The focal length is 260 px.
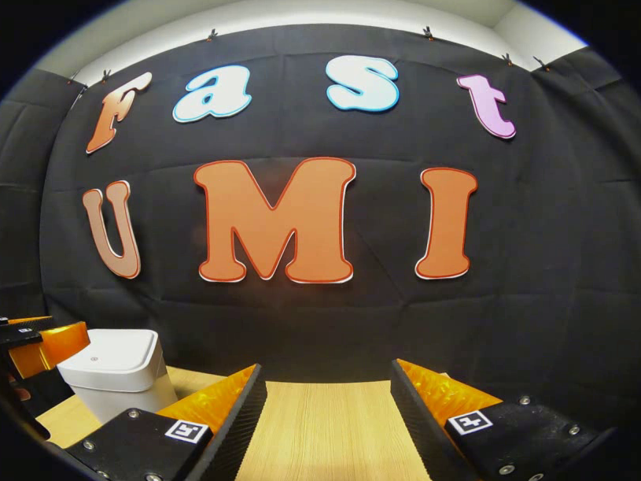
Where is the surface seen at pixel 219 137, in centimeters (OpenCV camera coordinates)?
(-23.9, -28.6, 53.8)

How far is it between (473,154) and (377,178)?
0.28 meters

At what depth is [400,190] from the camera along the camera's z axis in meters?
0.55

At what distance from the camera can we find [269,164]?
54.4 cm

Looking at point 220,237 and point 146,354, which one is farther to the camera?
point 220,237

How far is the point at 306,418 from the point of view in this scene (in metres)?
0.46

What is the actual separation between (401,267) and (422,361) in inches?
12.89

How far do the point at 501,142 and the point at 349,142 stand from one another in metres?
0.44

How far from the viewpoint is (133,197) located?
53.5cm

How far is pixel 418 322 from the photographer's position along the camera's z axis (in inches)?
22.99

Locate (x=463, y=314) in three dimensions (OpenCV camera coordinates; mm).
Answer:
(385, 217, 581)

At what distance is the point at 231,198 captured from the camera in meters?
0.55

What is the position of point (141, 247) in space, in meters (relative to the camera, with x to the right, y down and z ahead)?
(-0.473, 0.012, 0.560)

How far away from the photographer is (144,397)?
301 mm

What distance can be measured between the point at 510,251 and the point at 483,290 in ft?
0.49

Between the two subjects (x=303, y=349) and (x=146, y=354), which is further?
(x=303, y=349)

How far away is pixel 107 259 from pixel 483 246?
1.01 m

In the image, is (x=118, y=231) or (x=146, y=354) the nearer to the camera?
(x=146, y=354)

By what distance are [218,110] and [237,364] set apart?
0.77m

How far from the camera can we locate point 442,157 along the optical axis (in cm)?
53.9

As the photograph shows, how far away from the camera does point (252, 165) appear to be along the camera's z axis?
54.5cm
